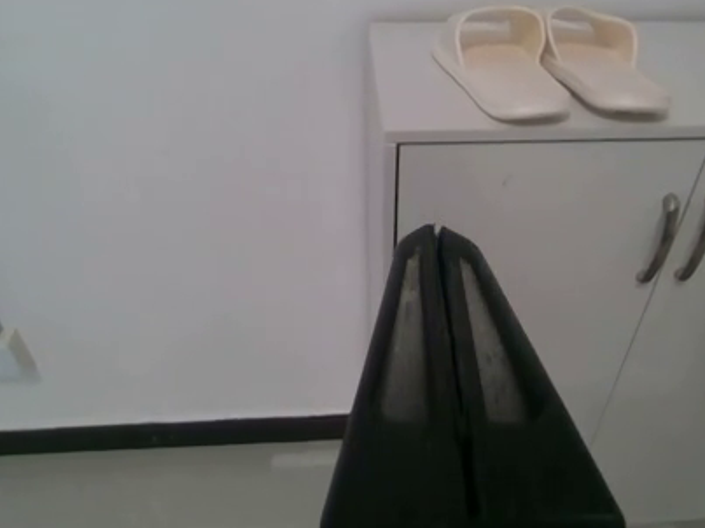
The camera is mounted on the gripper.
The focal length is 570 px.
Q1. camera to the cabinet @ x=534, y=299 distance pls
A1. Close to 47.2 centimetres.

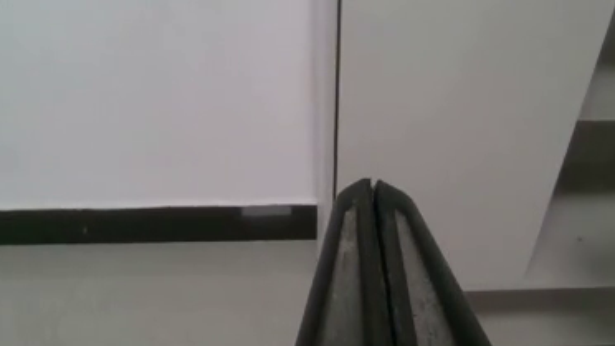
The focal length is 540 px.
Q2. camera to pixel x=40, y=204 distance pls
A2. Close to 79.1 centimetres.

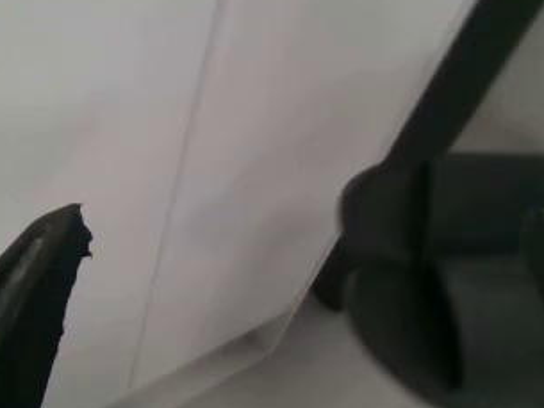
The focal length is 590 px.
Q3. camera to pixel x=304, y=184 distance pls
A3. Close to 38.4 centimetres.

